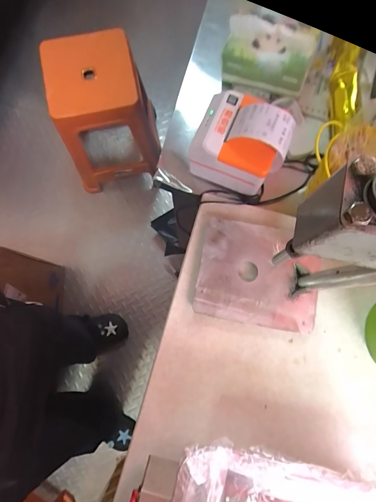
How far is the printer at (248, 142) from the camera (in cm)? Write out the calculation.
Edge pixels: (257, 98), (223, 187)
Real span ≈ 14.5 cm
Span in pixels = sqrt((257 - 223)^2 + (187 - 98)^2) = 95 px
Focal length ≈ 300 px
Distance = focal length * real span / span in pixels = 300 * 14.5 / 95 = 45.8 cm
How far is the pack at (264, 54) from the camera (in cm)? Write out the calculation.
Edge pixels: (225, 44), (311, 64)
Real span ≈ 14.4 cm
Span in pixels = sqrt((311 - 225)^2 + (64 - 44)^2) = 88 px
Distance = focal length * real span / span in pixels = 300 * 14.4 / 88 = 49.1 cm
